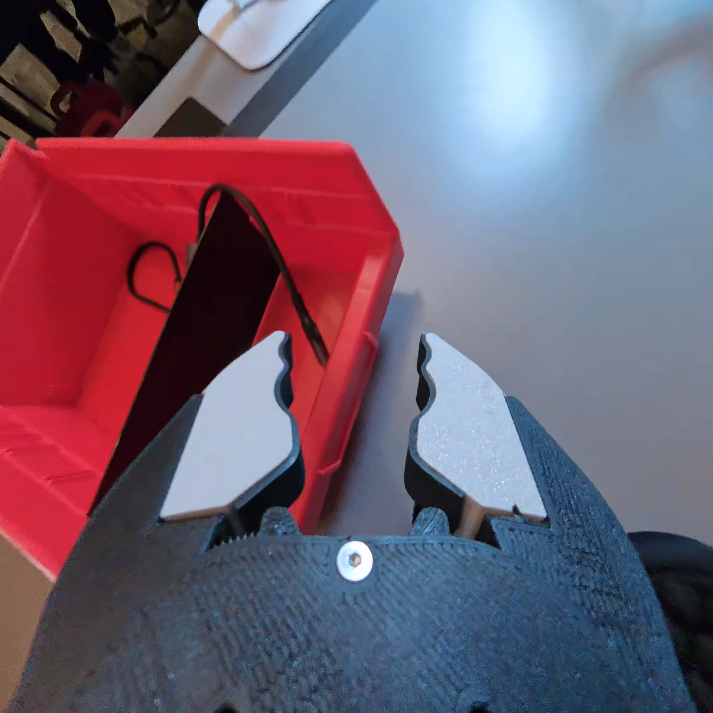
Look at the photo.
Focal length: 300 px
Of pixel (83, 129) and the pale grey table at (540, 192), the one in front from the camera's view is the pale grey table at (540, 192).
Weighing the stand at (262, 35) against the red plastic bin at (358, 216) for camera distance, the nearer is the red plastic bin.
Judging by eye, the black divider panel at (208, 309) is 18.5cm from the camera.
From where the picture was taken, pixel (623, 267) is about 17.6cm away.
The range from the camera to pixel (210, 699) is 3.7cm.
